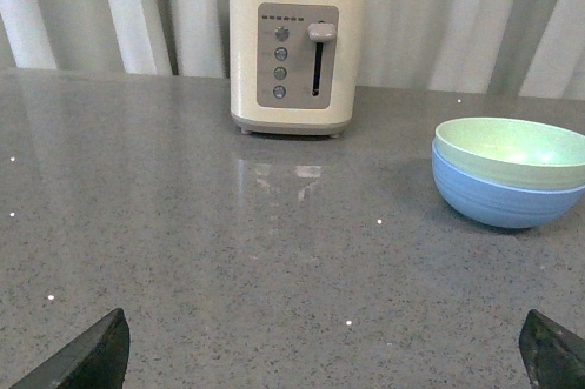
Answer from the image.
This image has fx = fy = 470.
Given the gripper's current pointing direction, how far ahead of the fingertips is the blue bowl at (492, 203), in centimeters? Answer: 26.4
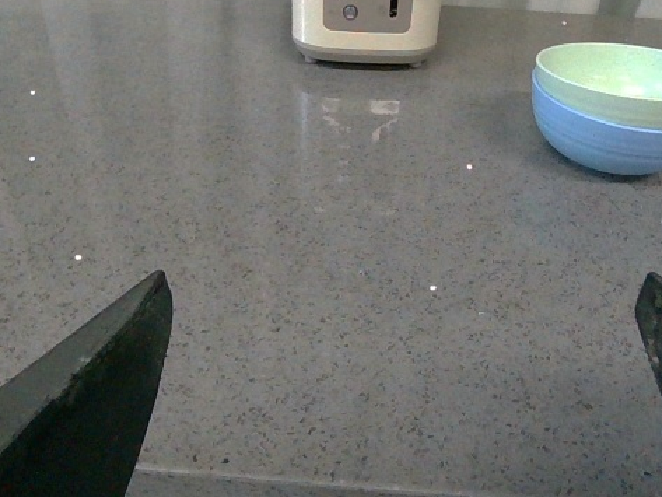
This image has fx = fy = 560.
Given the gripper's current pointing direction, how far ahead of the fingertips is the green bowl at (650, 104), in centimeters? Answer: 25.6
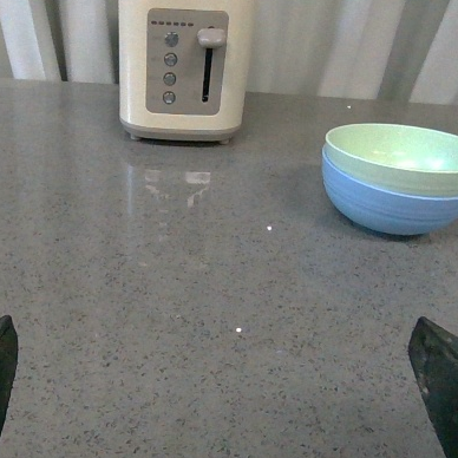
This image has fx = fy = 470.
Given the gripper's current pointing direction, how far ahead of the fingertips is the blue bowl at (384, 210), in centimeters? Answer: 26.4
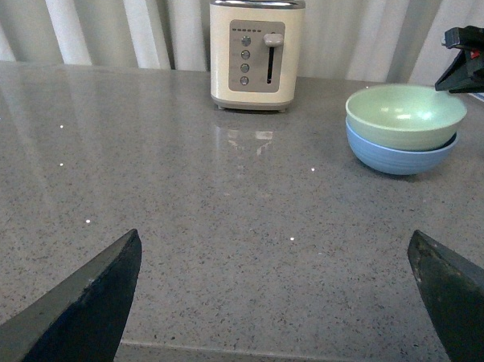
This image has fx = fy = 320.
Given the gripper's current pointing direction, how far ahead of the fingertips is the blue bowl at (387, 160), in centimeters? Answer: 26.6
